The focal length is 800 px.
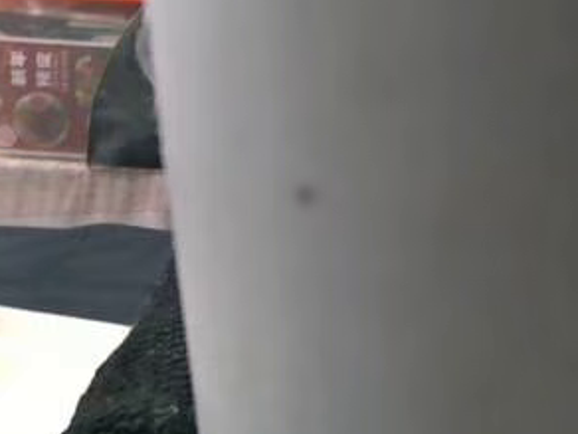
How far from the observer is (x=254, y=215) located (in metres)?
0.057

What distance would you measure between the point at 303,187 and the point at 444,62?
13 mm

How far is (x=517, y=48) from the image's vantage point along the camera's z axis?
0.147 feet

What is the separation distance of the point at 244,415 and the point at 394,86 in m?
0.032

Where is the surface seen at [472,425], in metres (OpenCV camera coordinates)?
(0.013, 0.014, 0.056)

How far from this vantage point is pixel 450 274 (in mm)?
52

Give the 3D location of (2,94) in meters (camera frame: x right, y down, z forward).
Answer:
(-0.401, -0.175, 1.133)

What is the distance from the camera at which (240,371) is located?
65 mm

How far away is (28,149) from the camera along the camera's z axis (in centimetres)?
114.9

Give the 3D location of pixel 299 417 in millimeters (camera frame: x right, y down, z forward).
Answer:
(1, 15, 62)

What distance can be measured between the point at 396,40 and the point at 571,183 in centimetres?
1.4

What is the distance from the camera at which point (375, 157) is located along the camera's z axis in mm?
50

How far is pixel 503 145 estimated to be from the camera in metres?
0.047

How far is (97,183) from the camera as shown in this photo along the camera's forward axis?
1.131 metres

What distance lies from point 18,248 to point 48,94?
0.347m

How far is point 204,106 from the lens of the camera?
2.24 inches

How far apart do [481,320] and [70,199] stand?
3.711 feet

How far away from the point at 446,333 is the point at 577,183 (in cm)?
1.4
